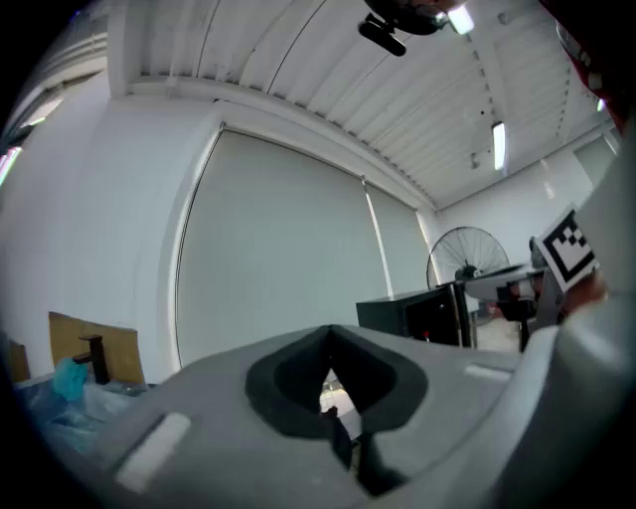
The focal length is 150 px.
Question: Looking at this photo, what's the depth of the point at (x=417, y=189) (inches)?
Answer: 101.3in

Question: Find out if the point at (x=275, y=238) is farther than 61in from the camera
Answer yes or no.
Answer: no

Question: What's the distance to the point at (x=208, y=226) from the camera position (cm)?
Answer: 77.6cm

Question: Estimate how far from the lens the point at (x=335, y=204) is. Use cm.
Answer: 147.3cm

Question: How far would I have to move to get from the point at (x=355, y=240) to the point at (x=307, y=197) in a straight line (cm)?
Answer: 61.7cm

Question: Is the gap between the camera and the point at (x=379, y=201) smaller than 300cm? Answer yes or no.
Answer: yes

